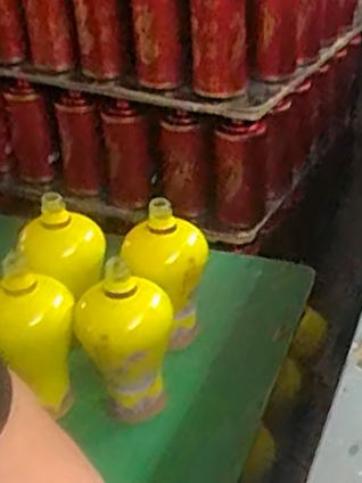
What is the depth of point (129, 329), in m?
0.841
